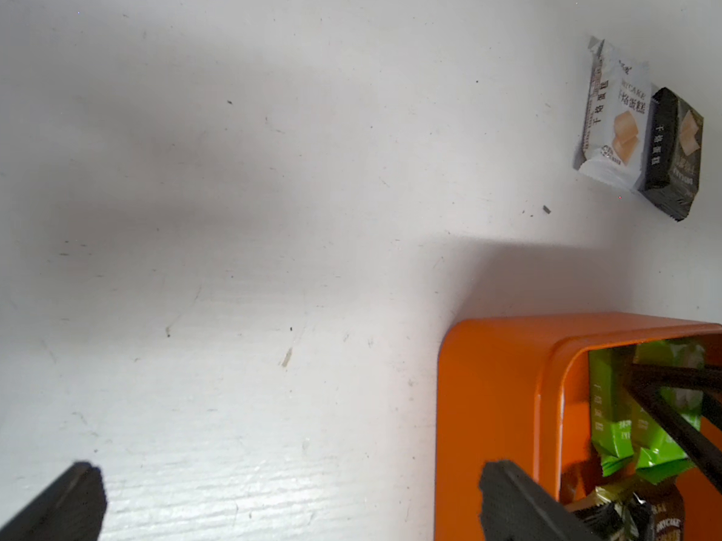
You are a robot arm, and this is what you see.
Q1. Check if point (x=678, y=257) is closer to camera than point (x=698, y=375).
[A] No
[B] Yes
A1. [A]

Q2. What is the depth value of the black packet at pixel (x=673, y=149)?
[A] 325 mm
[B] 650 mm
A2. [A]

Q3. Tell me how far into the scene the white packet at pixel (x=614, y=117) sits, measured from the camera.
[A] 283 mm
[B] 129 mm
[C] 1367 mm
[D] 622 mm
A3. [A]

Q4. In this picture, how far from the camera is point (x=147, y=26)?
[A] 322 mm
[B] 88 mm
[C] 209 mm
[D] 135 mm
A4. [D]

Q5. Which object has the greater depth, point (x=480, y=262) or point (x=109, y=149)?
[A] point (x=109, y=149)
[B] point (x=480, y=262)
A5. [B]

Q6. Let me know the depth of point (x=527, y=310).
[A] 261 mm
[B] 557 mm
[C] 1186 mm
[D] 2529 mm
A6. [A]

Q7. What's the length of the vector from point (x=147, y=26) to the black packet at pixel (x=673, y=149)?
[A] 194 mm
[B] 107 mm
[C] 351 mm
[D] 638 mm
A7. [C]

